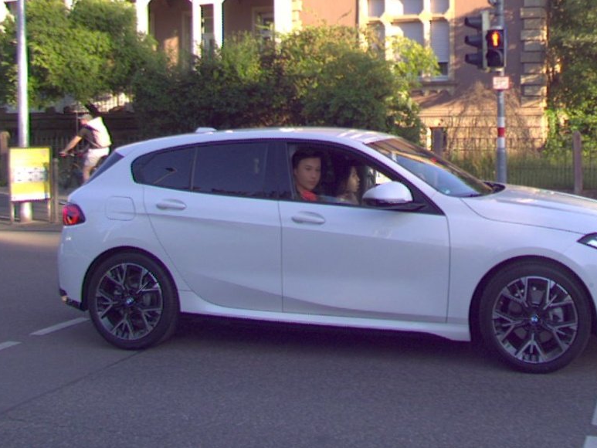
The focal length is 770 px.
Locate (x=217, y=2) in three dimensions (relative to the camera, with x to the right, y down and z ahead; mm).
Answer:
(-2316, -6198, 22230)

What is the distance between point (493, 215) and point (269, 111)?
49.8 feet

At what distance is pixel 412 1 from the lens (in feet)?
66.9

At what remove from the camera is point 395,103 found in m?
16.9

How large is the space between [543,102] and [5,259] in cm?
1385

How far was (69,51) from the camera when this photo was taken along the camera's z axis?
19675 mm

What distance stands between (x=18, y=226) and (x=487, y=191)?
10328mm

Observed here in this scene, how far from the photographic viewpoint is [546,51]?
18523mm

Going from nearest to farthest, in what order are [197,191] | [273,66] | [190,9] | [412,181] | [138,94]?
[412,181] → [197,191] → [273,66] → [138,94] → [190,9]

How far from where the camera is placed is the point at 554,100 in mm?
19593

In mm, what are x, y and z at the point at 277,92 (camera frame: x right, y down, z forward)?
(-481, -3028, 18269)

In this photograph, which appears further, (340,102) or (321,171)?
(340,102)

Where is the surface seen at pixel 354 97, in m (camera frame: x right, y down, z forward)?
(1.13, -2.49, 15.49)

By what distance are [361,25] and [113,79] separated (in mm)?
6691

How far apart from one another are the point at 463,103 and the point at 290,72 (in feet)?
13.5

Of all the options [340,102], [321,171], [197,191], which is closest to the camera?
[197,191]

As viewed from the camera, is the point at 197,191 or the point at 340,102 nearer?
the point at 197,191

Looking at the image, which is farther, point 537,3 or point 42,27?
point 42,27

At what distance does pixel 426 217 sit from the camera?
4612 mm

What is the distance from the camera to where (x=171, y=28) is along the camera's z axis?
25.3 meters

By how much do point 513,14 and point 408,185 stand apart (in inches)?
626

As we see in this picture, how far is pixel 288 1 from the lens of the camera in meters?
21.8

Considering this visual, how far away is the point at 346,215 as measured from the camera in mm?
4787
